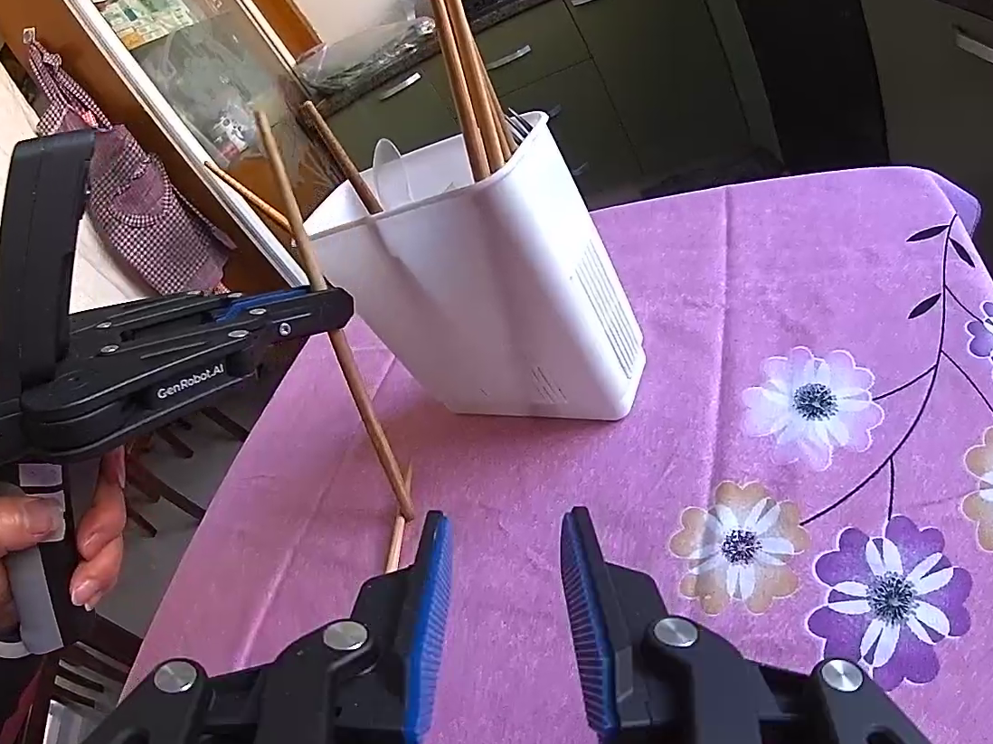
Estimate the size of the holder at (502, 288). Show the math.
Physical span ≈ 16.6 cm
Edges: (416, 150), (535, 417)
Apparent span = √((535 − 416)² + (417 − 150)²) = 292 px
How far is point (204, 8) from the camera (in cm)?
121.9
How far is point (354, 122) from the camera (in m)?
1.58
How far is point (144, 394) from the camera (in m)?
0.15
